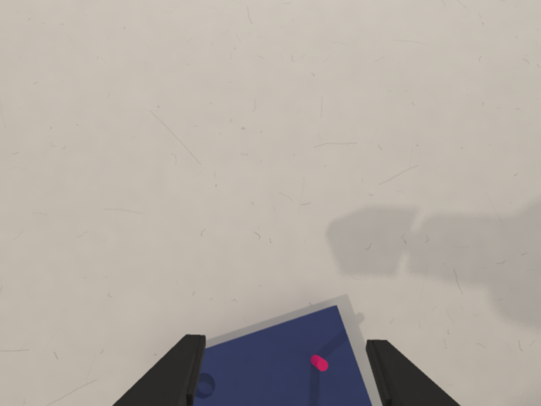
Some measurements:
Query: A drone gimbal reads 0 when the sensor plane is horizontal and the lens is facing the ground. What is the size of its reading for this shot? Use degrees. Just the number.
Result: 17
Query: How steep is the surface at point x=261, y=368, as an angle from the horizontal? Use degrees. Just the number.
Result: 0
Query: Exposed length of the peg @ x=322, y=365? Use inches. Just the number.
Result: 1.1
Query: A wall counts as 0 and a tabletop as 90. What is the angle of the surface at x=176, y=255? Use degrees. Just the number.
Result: 90
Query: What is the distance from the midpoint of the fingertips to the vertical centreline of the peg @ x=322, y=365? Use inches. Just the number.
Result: 1.1
